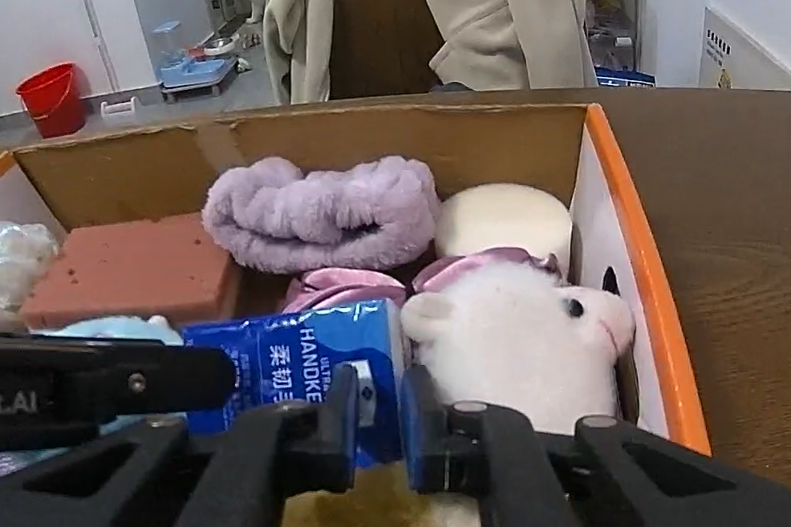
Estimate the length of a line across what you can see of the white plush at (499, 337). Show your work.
Real size ≈ 5.8 cm
Endpoints: (404, 309), (613, 372)
Size in pixels = sqrt((613 - 404)^2 + (372 - 309)^2) = 218 px
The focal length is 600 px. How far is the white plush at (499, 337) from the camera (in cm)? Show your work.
Depth = focal length * real size / size in pixels = 600 * 5.8 / 218 = 16.0 cm
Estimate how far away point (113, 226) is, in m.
0.280
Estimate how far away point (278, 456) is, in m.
0.084
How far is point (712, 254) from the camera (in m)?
0.256
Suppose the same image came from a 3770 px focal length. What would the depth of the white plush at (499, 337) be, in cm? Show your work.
Depth = focal length * real size / size in pixels = 3770 * 5.8 / 218 = 100.3 cm
